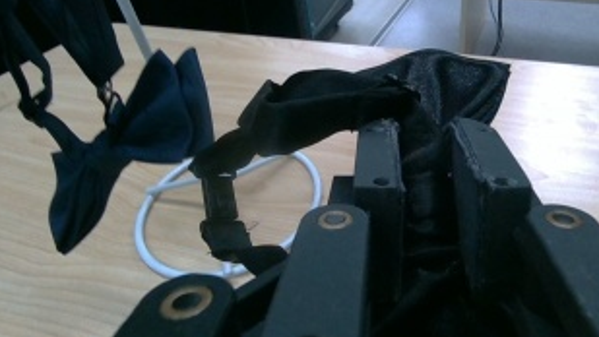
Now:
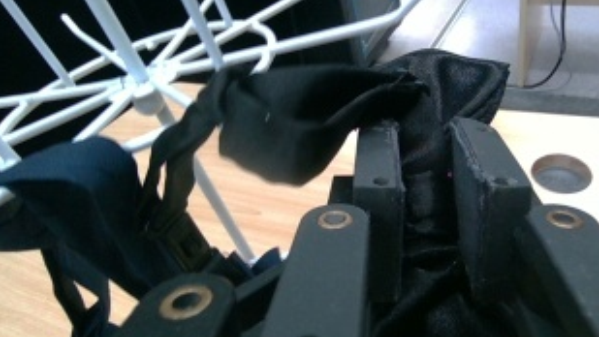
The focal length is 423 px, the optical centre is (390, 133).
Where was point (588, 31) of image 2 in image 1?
[526, 27]
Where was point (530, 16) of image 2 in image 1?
[471, 6]
